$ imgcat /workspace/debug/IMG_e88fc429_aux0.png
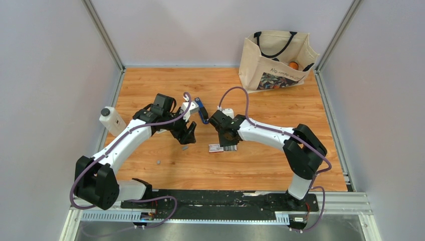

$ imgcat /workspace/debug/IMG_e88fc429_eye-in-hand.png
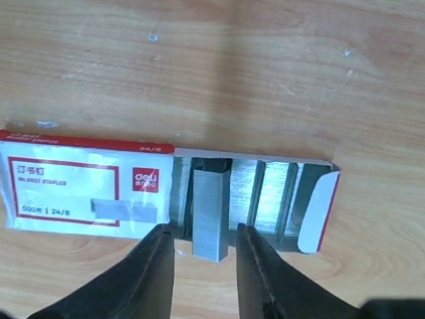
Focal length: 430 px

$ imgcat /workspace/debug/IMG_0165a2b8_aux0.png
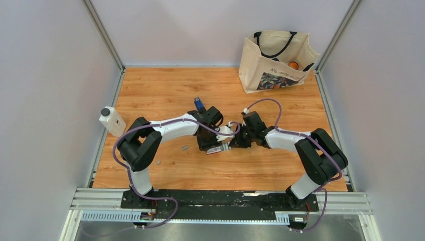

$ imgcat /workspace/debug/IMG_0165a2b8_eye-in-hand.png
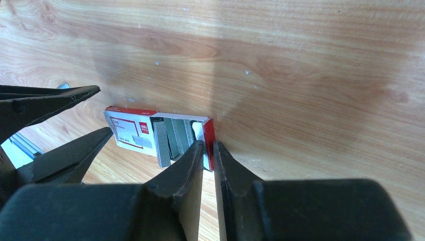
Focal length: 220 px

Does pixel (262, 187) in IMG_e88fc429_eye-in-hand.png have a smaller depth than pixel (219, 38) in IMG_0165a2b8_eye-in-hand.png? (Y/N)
N
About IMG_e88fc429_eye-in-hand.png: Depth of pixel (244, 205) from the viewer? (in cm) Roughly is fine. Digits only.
17
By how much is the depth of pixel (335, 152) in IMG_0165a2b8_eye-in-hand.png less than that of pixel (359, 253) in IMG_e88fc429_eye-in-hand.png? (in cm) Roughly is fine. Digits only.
8
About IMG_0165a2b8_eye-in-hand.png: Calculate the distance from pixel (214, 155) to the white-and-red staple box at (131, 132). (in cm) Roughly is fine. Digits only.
9
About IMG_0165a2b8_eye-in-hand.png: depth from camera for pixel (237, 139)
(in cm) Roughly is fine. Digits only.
14
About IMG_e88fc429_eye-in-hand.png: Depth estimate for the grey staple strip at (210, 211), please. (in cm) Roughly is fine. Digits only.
16
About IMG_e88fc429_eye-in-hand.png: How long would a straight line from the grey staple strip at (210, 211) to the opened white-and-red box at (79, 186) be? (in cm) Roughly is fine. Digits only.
5
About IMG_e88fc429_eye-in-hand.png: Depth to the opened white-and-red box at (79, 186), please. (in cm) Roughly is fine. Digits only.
16
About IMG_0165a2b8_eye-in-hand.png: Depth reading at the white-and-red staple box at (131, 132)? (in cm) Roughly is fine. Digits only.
19
